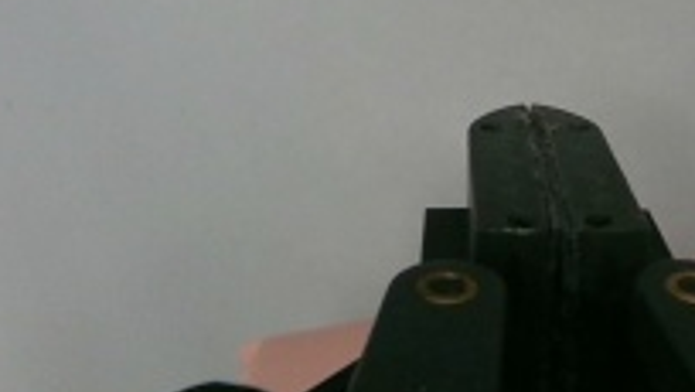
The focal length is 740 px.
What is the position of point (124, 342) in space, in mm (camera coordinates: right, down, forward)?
(-39, 26, 143)

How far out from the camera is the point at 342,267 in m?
0.14

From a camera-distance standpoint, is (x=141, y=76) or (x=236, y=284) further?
(x=141, y=76)

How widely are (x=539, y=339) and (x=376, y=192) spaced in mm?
66

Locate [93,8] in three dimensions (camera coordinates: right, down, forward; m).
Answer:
(-0.056, -0.043, 0.175)

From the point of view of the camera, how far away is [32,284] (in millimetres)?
152

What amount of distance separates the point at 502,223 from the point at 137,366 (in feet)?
0.28

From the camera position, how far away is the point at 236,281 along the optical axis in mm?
142

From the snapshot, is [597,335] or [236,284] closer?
[597,335]

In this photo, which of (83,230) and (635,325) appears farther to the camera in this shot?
(83,230)

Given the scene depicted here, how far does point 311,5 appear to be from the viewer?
161 mm

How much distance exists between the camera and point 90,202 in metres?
0.15

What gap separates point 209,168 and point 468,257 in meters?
0.08

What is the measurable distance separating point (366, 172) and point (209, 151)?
33 millimetres

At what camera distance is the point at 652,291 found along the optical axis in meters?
0.07

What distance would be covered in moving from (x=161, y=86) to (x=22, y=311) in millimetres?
50

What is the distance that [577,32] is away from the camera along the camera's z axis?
0.14 m

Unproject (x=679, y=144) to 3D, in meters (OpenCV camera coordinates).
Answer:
(0.061, -0.009, 0.129)

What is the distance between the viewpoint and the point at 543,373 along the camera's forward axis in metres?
0.08

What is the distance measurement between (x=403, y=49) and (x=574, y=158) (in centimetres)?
7.0

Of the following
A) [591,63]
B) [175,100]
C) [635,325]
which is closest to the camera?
[635,325]

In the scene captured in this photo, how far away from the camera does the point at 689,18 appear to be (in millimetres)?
137

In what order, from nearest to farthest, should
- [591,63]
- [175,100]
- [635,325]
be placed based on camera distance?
[635,325] → [591,63] → [175,100]
